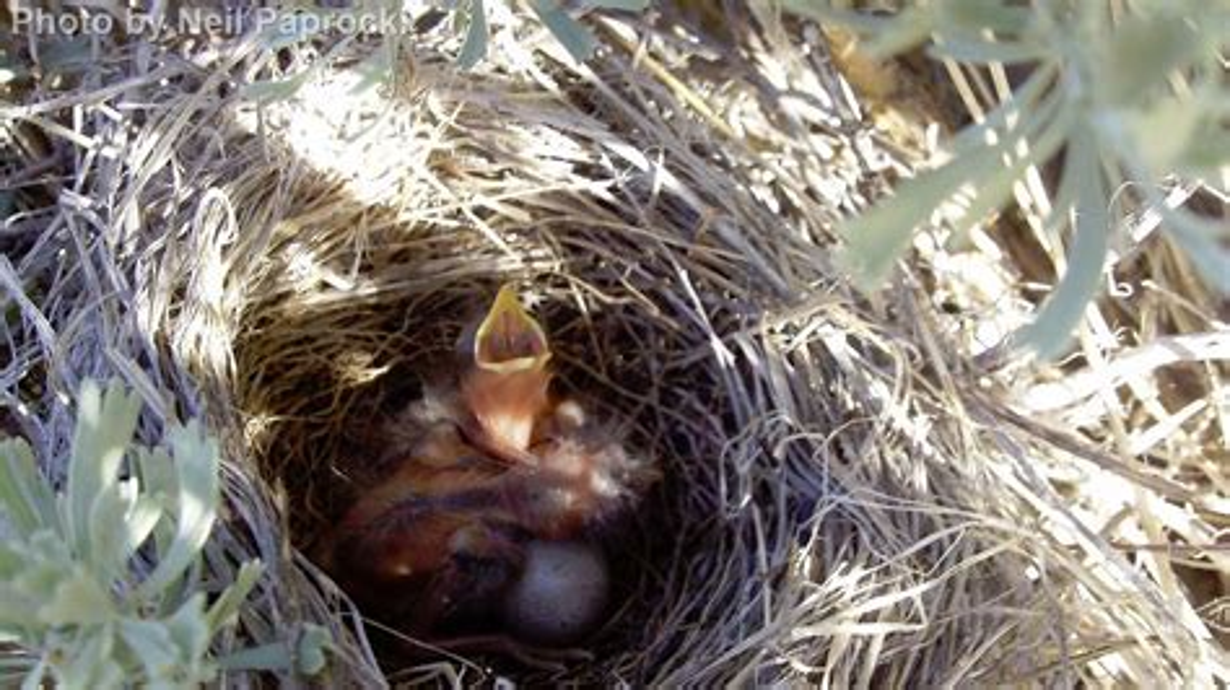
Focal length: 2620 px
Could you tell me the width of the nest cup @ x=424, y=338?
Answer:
70 mm
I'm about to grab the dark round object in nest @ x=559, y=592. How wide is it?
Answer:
16 mm
